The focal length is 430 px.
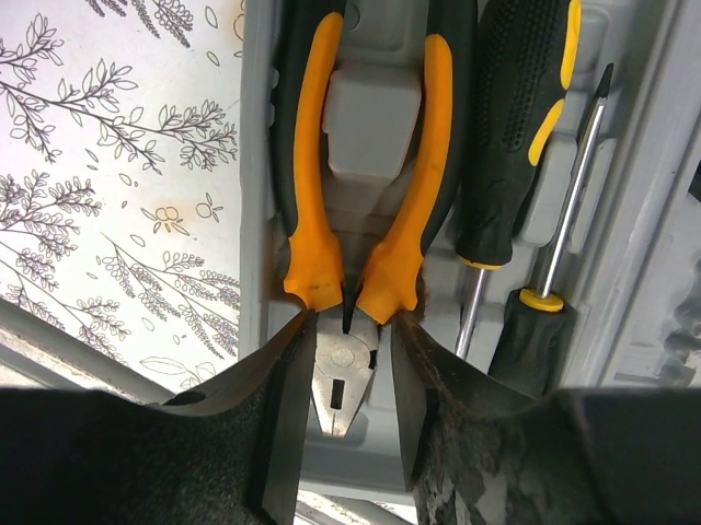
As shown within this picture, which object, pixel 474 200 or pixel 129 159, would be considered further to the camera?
pixel 129 159

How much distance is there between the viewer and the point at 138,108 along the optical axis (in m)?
0.148

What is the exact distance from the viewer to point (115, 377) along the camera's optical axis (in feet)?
0.623

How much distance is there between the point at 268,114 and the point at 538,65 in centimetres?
7.7

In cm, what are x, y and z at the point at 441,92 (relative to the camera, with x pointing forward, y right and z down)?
(12.0, 2.5, -4.9)

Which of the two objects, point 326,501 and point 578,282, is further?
point 326,501

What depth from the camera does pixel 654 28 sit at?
0.114 meters

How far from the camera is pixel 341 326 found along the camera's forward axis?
0.155m

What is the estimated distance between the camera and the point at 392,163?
0.132 meters

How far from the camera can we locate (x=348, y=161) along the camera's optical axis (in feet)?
0.437

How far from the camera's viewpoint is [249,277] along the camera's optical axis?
0.490 ft

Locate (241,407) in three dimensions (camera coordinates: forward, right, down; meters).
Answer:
(0.069, -0.018, 0.022)

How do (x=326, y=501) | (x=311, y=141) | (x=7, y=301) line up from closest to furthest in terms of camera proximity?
(x=311, y=141), (x=7, y=301), (x=326, y=501)

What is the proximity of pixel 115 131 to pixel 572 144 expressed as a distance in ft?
0.503

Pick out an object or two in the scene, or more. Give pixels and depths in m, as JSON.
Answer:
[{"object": "case", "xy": [362, 459], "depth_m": 0.196}, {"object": "orange-and-black pliers", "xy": [312, 164], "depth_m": 0.133}]

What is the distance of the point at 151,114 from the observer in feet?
0.487

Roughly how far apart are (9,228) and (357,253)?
13.7 cm

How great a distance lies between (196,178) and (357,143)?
6.4cm
